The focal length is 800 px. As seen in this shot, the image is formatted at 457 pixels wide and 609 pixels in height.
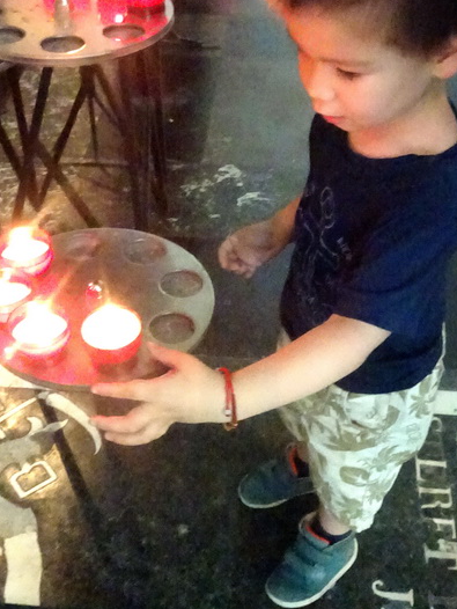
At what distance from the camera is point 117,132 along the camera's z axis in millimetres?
2500

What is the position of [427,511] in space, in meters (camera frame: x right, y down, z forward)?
(0.37, 0.38, 1.48)

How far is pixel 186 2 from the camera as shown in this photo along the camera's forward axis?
319cm

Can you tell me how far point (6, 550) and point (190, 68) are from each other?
1.90 m

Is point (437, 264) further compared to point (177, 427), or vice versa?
point (177, 427)

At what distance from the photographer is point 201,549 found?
1.44 m

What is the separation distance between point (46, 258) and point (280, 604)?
28.6 inches

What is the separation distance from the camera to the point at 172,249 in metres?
1.08

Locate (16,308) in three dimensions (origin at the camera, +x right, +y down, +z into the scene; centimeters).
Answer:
(-24, 0, 92)

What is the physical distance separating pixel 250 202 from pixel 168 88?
689 millimetres

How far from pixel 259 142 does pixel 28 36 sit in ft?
4.51

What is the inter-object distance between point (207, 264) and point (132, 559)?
33.1 inches

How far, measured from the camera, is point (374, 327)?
35.5 inches

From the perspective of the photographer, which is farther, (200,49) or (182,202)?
(200,49)

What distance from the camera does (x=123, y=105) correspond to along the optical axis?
1.59m

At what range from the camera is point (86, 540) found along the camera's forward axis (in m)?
1.45

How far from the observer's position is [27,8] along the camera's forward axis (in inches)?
49.3

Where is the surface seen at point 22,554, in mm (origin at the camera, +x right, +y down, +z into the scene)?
(-362, 438, 1423)

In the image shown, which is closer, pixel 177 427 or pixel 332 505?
pixel 332 505

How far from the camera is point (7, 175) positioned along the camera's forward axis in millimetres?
2315

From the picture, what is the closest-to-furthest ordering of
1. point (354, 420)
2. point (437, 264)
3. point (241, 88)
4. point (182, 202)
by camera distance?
1. point (437, 264)
2. point (354, 420)
3. point (182, 202)
4. point (241, 88)

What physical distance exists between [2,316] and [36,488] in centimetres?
69

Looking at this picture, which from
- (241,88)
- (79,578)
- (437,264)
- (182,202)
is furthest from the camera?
(241,88)
